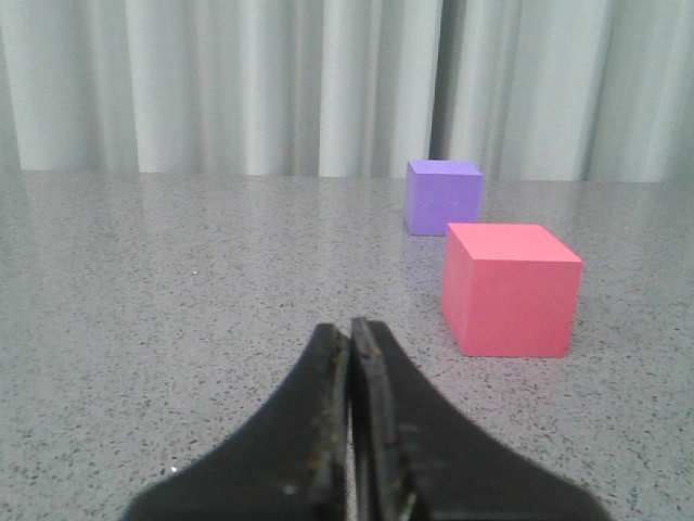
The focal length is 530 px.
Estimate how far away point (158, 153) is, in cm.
69.0
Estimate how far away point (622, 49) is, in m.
0.71
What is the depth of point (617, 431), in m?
0.25
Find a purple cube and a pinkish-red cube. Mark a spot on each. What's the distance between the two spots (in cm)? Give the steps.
Purple cube: pixel (445, 189), depth ≈ 48.3 cm
Pinkish-red cube: pixel (512, 277), depth ≈ 28.9 cm
Offset in the image plane ≈ 6.5 cm
Depth offset = 48.3 - 28.9 = 19.4 cm
Total distance = sqrt(offset in the image plane^2 + depth offset^2) = sqrt(6.5^2 + 19.4^2) = 20.5 cm
